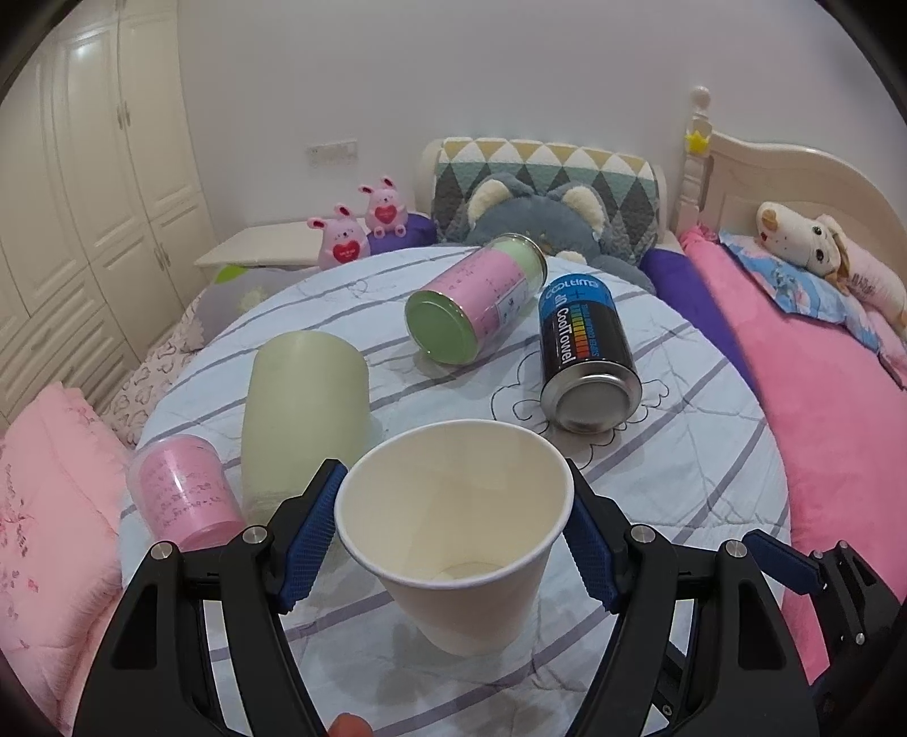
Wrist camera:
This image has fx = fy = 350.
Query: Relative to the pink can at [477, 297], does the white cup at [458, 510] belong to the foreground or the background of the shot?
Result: the foreground
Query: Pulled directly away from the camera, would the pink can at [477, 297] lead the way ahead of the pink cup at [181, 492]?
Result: yes
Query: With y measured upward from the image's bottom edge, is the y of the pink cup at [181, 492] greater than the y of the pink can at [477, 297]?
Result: no
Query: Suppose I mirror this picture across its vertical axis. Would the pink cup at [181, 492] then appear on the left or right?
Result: right
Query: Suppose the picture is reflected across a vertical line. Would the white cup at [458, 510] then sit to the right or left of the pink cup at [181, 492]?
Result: left
